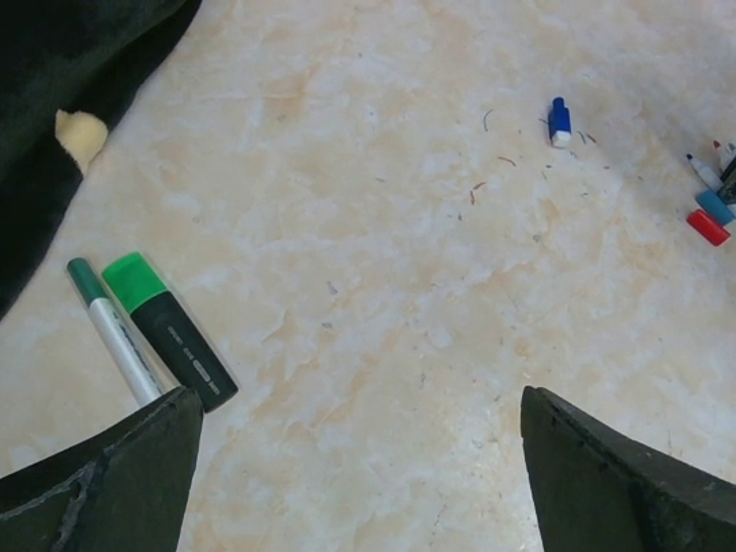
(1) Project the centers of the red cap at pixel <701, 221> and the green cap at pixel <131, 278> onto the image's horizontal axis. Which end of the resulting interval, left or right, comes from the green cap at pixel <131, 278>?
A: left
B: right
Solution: A
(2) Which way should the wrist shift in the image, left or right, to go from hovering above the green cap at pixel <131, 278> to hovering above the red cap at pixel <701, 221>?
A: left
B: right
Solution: B
